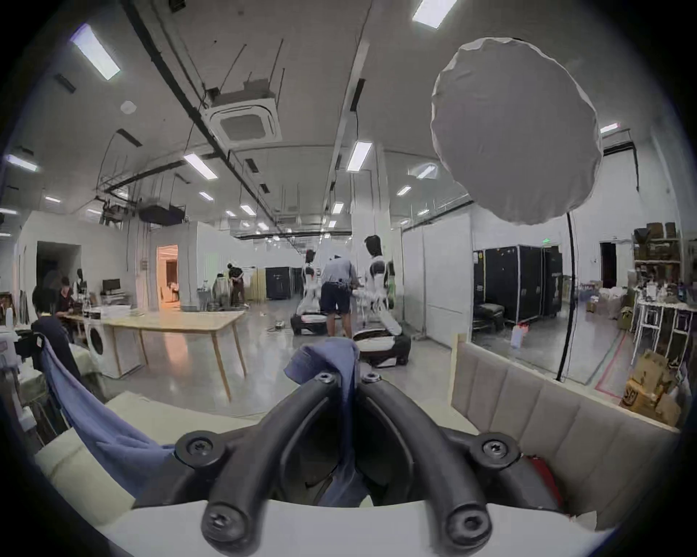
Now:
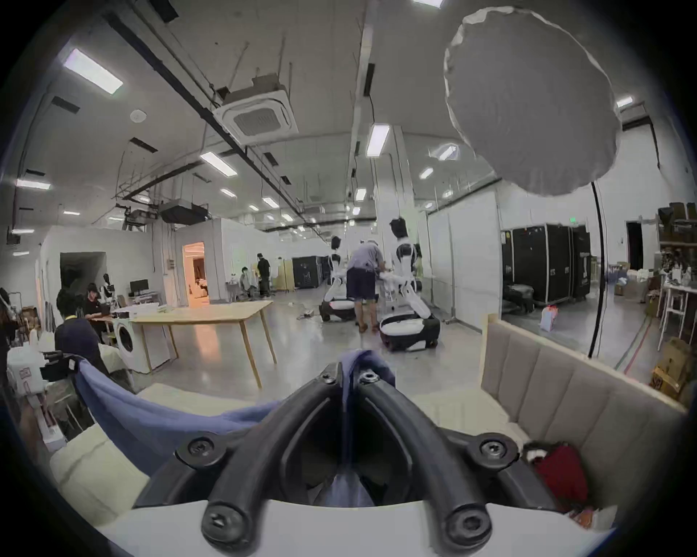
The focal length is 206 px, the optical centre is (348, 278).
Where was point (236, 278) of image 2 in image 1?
[208, 285]
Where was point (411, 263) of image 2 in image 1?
[384, 281]
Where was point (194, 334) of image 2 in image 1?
[163, 342]
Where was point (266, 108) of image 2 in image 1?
[253, 114]
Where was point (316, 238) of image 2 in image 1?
[290, 248]
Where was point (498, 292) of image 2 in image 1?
[469, 311]
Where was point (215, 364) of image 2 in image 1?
[183, 374]
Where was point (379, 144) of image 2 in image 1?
[360, 160]
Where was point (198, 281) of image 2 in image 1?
[170, 285]
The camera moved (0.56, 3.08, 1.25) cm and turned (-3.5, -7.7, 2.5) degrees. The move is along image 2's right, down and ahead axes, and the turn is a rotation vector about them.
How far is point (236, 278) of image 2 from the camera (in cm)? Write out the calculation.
Same point in image 1: (208, 285)
Lens distortion: too large to triangulate
Depth ≈ 665.5 cm
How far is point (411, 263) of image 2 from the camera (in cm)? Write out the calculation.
Same point in image 1: (384, 281)
Lens distortion: small
With the camera's turn undone = (384, 281) rotated by (3.5, 7.7, -2.5) degrees = (413, 266)
Disparity in y = 266 − 263 = 3 px, too small to triangulate
Depth ≈ 214.3 cm
